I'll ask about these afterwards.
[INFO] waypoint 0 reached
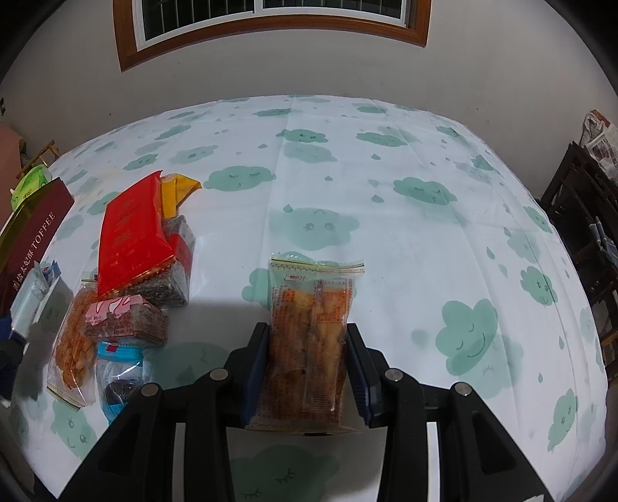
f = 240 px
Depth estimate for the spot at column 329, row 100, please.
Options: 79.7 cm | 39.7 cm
39.7 cm
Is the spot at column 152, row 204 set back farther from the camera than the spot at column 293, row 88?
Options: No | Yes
No
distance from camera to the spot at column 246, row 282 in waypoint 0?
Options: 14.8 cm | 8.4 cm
14.8 cm
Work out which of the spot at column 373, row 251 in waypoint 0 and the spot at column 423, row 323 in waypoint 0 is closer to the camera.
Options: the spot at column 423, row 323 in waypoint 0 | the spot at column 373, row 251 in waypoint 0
the spot at column 423, row 323 in waypoint 0
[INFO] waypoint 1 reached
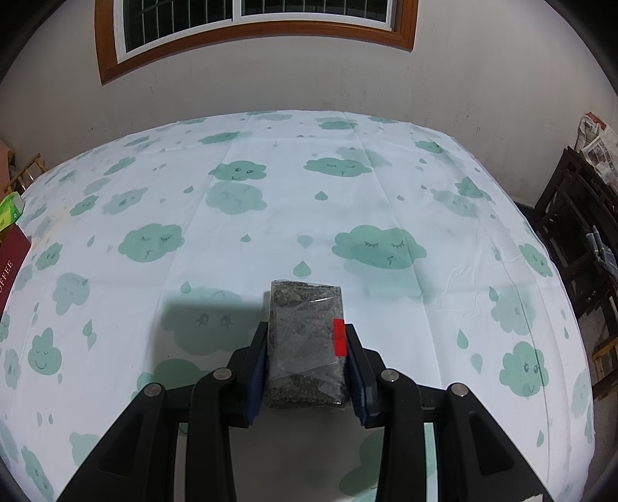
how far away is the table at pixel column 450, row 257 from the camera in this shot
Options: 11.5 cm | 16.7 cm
16.7 cm
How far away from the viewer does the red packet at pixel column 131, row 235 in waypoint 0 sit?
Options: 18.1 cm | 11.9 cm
11.9 cm
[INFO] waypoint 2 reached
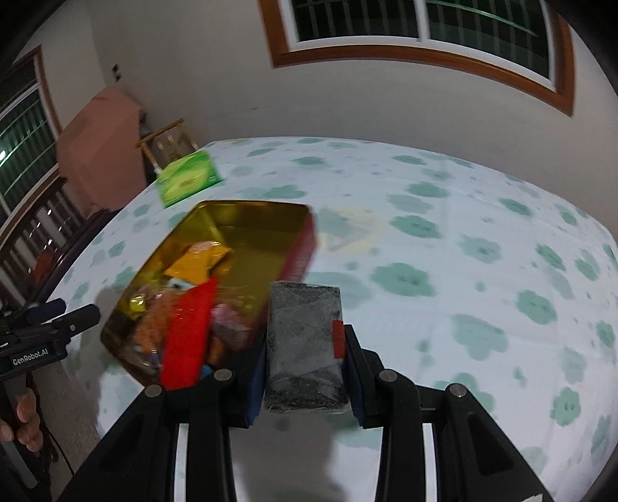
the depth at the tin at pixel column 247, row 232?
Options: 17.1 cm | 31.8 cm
31.8 cm
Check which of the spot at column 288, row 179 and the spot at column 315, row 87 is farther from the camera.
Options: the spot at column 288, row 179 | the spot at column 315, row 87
the spot at column 315, row 87
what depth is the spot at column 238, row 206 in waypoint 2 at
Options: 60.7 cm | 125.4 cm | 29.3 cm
29.3 cm
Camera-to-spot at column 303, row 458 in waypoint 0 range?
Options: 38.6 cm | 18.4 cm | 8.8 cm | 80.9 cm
8.8 cm
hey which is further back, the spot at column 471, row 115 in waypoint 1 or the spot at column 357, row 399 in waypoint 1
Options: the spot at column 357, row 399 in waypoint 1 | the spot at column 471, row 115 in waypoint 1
the spot at column 471, row 115 in waypoint 1
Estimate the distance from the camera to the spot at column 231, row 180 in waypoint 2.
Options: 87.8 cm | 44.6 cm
44.6 cm
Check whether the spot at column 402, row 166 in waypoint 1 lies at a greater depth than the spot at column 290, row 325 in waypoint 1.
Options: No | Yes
Yes
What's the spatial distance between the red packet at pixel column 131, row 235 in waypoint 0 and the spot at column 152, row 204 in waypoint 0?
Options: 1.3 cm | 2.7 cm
2.7 cm
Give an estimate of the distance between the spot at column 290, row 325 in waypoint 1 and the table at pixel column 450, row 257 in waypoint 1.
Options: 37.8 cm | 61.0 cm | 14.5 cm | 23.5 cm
14.5 cm
